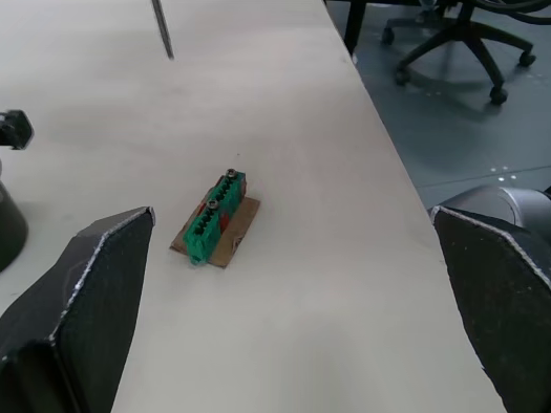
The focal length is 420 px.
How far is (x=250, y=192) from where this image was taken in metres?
0.213

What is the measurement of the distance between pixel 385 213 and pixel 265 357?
91 mm

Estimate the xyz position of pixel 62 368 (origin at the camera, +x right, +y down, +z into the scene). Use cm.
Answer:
(-3.0, 2.3, 5.8)

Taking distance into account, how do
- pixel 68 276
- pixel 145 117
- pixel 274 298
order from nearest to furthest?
pixel 68 276 < pixel 274 298 < pixel 145 117

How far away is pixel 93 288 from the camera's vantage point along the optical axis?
6.6cm

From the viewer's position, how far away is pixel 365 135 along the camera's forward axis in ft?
0.799

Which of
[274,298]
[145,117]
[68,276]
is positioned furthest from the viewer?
[145,117]

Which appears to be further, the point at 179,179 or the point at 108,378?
the point at 179,179

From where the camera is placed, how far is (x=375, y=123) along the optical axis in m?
0.251

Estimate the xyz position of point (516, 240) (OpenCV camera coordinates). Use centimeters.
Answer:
(4.2, 0.6, 7.4)

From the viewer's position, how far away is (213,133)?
0.243m

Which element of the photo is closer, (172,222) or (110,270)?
(110,270)

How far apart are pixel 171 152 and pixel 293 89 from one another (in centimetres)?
9.6

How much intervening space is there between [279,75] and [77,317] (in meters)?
0.252

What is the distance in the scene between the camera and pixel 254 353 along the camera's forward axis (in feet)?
0.509

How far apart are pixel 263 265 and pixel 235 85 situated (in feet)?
0.479

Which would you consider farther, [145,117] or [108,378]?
[145,117]

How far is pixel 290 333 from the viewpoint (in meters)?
0.161

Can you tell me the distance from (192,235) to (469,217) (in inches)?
4.57

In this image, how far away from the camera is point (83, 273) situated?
65mm

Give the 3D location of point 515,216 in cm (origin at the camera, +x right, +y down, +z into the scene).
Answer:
(19.6, 0.8, 34.5)

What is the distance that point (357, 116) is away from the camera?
0.256 metres

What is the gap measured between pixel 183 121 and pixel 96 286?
0.198 metres
